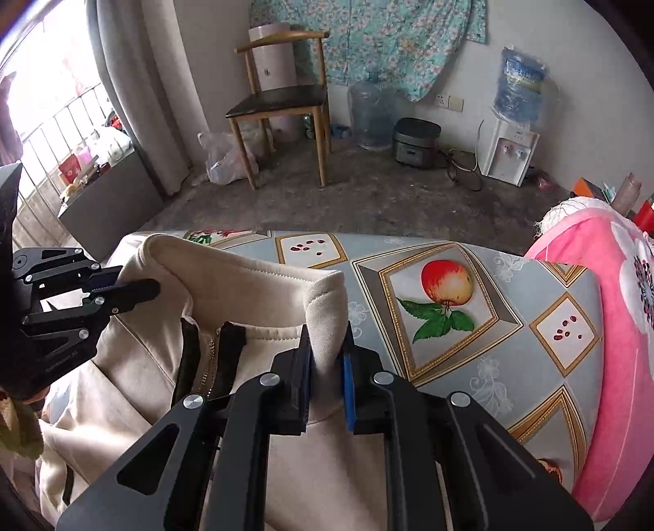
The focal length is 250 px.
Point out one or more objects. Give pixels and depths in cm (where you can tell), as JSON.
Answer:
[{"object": "fuzzy pink blanket", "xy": [613, 327]}, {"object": "smooth printed fruit-pattern bedsheet", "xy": [491, 327], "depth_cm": 20.0}]

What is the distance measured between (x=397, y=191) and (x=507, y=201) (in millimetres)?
616

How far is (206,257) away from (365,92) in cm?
133.8

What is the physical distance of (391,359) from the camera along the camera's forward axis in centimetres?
20.2

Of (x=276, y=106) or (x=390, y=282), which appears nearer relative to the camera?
(x=390, y=282)

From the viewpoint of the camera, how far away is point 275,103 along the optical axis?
848 mm

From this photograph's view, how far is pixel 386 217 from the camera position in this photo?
0.976 meters

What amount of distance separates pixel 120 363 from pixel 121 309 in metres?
0.089

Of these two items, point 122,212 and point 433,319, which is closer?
point 433,319

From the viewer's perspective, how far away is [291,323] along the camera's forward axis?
0.171 meters

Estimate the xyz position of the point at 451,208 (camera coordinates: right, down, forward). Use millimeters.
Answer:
(561, -272, 986)

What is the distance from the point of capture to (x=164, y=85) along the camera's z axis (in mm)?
927

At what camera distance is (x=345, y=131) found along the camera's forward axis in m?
1.408

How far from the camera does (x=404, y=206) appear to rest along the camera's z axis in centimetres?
100.8

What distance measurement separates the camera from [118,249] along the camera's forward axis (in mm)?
343

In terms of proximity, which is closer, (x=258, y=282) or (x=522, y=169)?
(x=258, y=282)

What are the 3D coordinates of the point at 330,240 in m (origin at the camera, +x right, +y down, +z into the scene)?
(0.008, -0.035, 0.288)

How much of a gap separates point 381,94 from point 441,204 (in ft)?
2.202
